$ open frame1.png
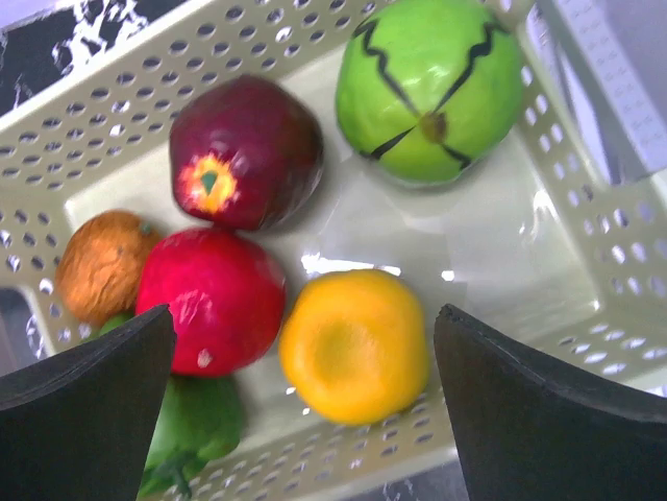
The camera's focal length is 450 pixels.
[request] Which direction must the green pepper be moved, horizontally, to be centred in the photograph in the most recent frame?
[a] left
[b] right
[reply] b
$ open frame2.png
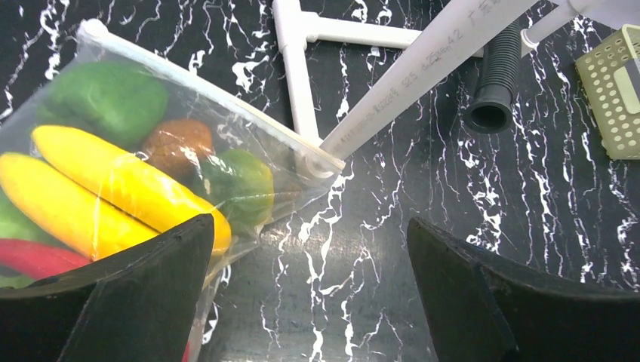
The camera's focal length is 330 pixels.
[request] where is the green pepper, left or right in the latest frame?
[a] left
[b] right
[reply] a
